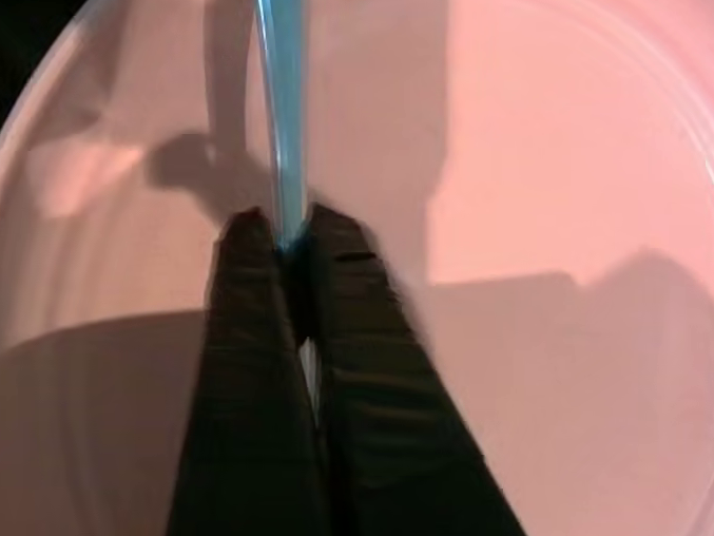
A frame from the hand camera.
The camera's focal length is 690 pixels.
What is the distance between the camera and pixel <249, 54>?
4.9 in

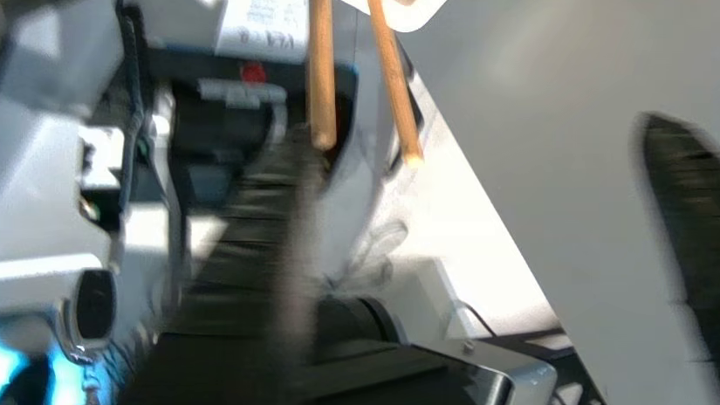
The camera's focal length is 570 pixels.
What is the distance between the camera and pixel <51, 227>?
30.7 in

